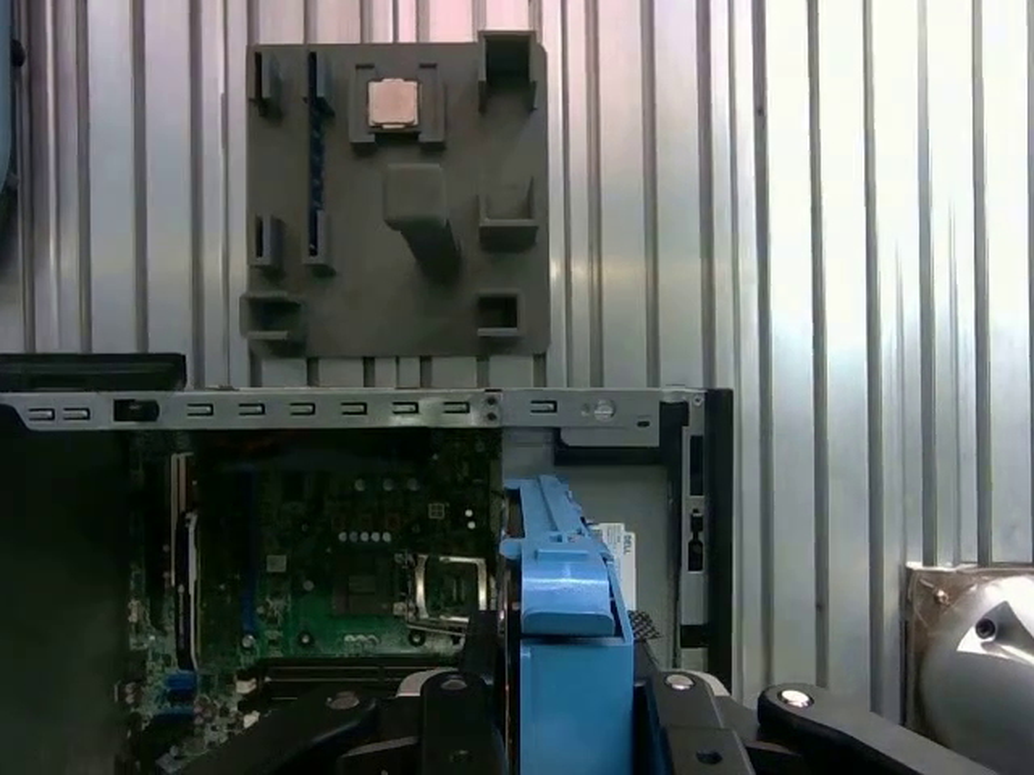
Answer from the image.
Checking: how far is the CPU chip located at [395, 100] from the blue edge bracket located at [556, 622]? about 401 mm
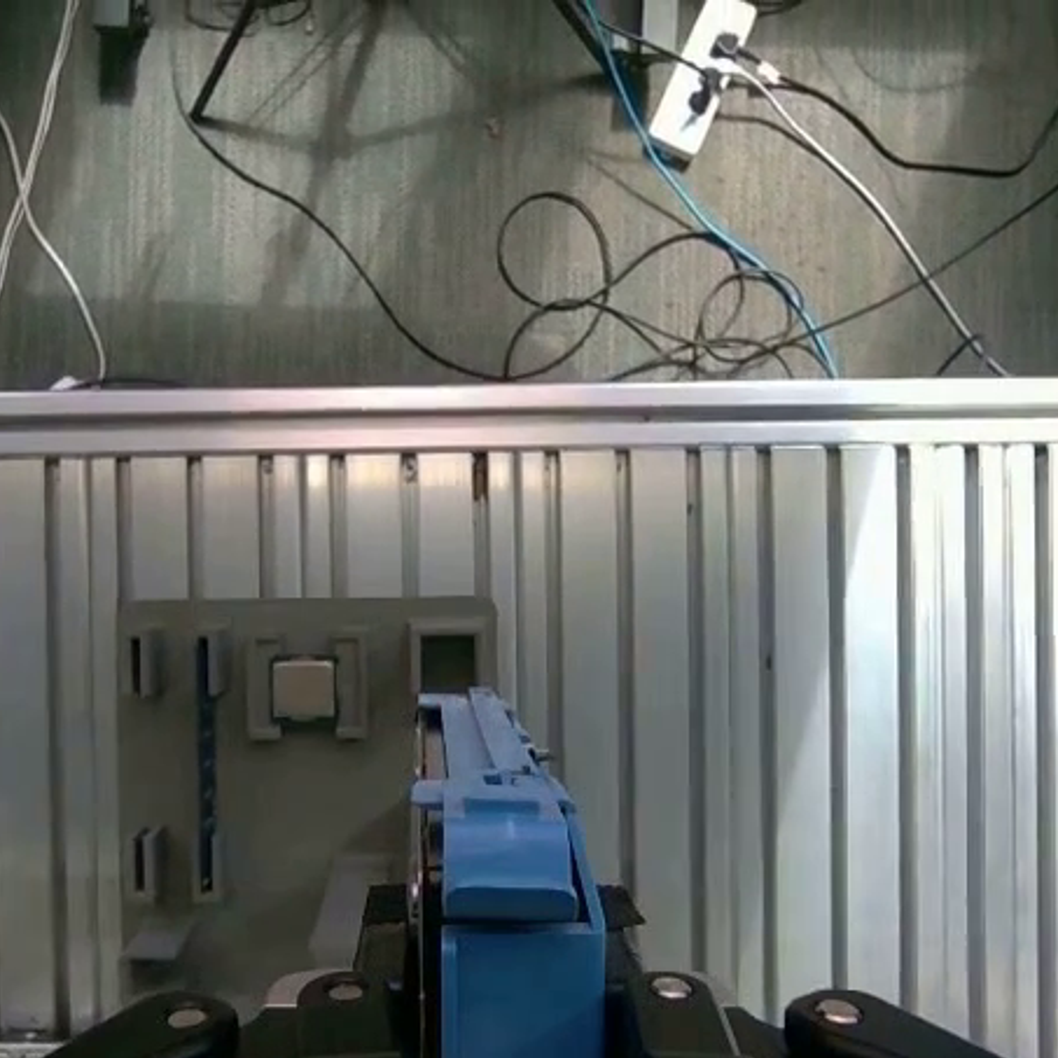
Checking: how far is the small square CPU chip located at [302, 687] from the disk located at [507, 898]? about 387 mm
